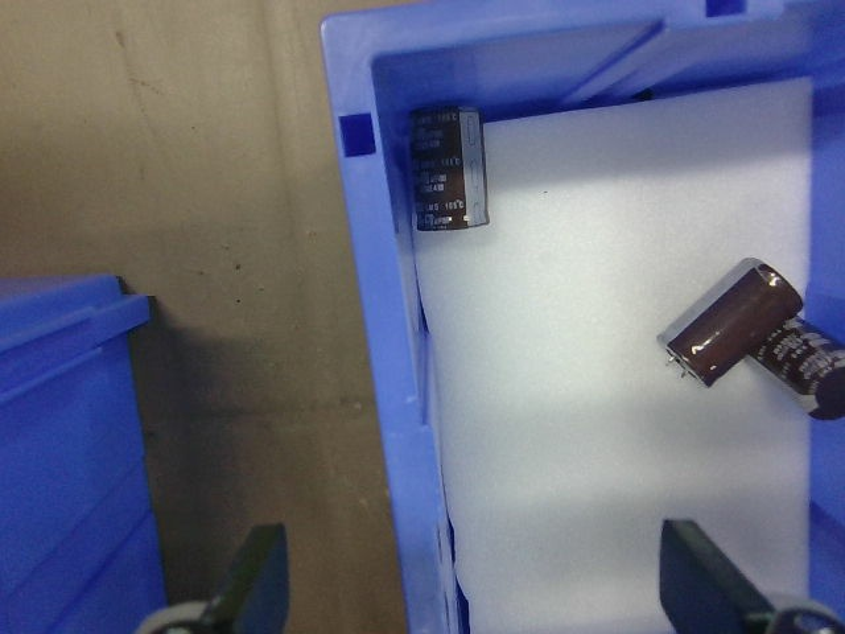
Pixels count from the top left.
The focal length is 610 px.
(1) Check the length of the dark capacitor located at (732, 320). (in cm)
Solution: Approx. 5.1 centimeters.
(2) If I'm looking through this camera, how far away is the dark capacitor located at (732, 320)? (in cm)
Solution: Approx. 24.5 centimeters.
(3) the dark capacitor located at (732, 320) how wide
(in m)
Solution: Approx. 0.029 meters.
